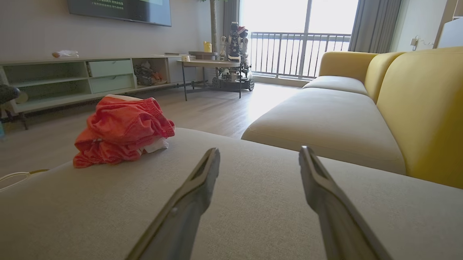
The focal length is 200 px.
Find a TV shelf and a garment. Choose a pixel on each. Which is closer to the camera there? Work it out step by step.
TV shelf: pixel (79, 76), depth ≈ 178.3 cm
Garment: pixel (124, 132), depth ≈ 37.8 cm
Depths: 37.8 < 178.3
Answer: garment
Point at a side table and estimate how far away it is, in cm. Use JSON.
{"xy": [208, 62], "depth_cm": 236.2}
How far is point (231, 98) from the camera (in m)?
2.741
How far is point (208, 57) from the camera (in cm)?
309.9
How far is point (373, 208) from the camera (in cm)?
31.6
